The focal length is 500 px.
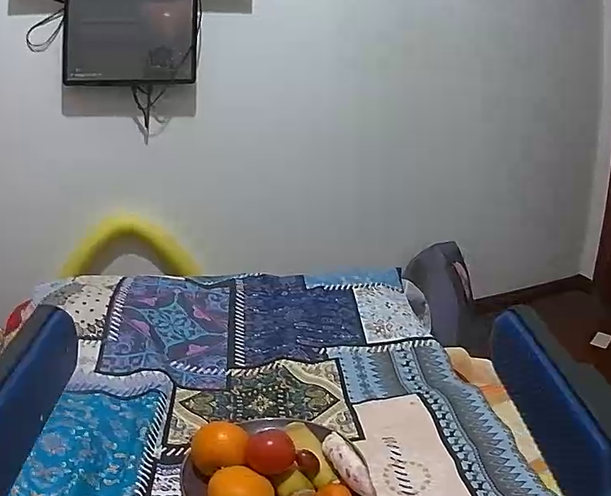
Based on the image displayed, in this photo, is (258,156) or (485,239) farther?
(485,239)

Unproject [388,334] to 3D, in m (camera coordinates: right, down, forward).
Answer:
(0.135, 0.143, 0.808)

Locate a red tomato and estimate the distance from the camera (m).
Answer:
(271, 450), 0.465 m

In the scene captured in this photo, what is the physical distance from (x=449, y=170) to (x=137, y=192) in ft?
3.691

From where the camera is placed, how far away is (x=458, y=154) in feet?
5.990

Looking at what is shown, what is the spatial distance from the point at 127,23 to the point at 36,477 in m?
1.217

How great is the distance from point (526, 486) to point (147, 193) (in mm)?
1329

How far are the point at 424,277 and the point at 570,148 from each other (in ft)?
3.263

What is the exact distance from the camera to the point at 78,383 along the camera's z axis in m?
0.614

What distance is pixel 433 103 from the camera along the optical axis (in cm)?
172.3

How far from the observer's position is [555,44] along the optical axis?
1.839 m

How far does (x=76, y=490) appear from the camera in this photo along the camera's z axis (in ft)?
1.405

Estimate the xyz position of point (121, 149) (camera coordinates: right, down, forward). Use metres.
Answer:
(-0.558, -0.286, 1.433)

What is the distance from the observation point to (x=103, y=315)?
737 millimetres

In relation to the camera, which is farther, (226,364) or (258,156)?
(258,156)

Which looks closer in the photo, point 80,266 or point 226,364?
point 226,364

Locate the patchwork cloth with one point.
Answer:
(416,473)

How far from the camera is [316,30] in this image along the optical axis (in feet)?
4.937

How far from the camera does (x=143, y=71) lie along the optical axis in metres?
1.309
